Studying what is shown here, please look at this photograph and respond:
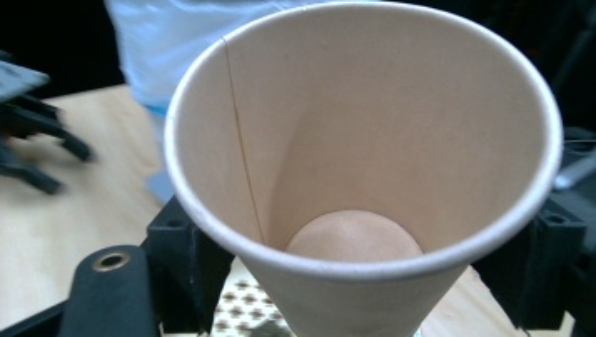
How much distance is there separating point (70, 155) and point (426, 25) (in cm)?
49.9

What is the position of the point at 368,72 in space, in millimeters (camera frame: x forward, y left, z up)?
(98, -19, 26)

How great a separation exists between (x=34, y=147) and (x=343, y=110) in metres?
0.501

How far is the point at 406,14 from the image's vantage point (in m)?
0.084

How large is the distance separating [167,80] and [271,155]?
202 mm

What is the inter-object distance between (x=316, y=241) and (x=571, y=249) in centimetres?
9.6

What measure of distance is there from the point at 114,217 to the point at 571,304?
0.417m

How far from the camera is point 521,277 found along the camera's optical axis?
0.072 metres

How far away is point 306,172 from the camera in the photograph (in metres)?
0.139

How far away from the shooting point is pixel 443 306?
13.71 inches

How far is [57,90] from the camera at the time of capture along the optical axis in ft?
4.761

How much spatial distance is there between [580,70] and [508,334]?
1.932 m

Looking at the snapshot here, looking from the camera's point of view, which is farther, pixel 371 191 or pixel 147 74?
pixel 147 74

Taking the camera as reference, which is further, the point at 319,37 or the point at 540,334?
the point at 540,334

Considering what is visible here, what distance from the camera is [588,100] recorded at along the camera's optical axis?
5.686ft

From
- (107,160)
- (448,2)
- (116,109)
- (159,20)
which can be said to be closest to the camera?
(159,20)

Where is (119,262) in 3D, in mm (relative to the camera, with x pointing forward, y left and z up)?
(67, 32, -17)

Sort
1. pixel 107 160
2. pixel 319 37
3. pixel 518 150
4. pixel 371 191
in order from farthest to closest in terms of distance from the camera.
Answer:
1. pixel 107 160
2. pixel 371 191
3. pixel 319 37
4. pixel 518 150

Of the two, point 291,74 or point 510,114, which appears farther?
point 291,74

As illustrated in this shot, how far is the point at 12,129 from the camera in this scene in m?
0.431

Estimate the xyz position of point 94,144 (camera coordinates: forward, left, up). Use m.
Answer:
(0.488, 0.268, 0.032)

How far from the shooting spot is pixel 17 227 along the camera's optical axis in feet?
1.254

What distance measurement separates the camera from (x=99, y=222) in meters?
0.394
